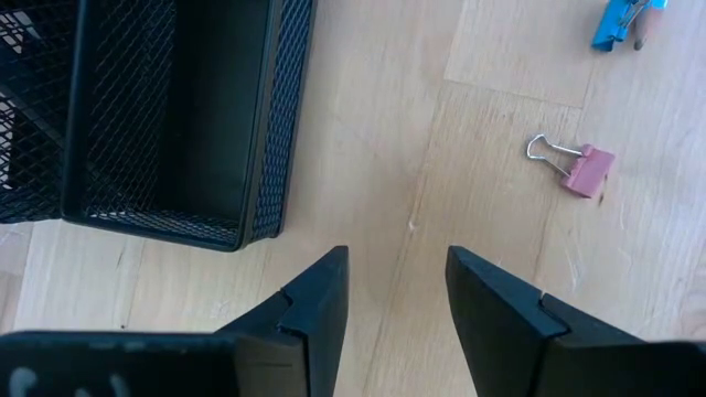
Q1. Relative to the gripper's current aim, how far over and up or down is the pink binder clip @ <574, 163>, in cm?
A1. 6.4 centimetres right / 2.6 centimetres up

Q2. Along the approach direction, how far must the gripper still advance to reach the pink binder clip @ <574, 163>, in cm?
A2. 2.1 centimetres

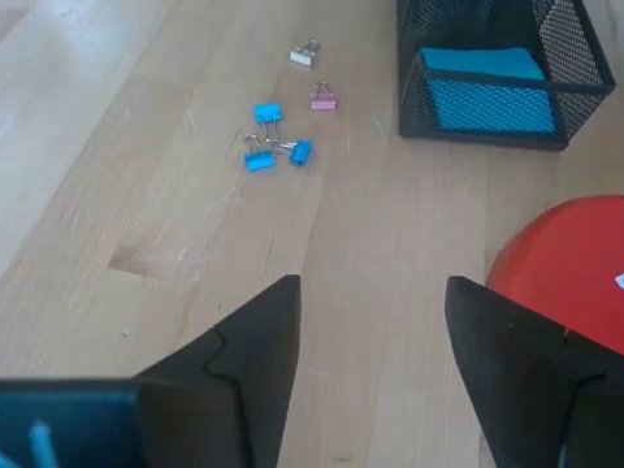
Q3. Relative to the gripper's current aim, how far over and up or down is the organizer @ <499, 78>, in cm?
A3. 8.1 centimetres right / 5.4 centimetres up

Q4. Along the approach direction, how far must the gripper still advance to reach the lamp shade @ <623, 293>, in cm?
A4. 7.5 centimetres

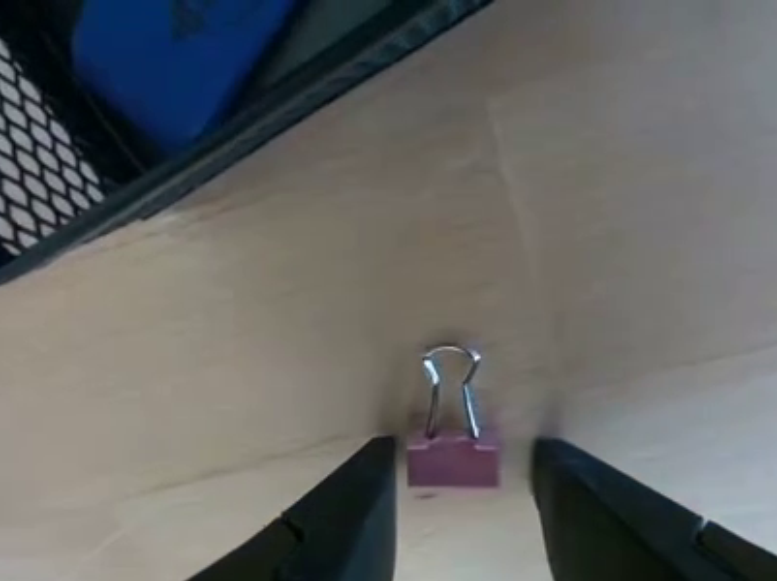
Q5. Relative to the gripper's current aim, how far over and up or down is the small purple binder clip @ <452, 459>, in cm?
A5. 0.1 centimetres left / 0.8 centimetres up

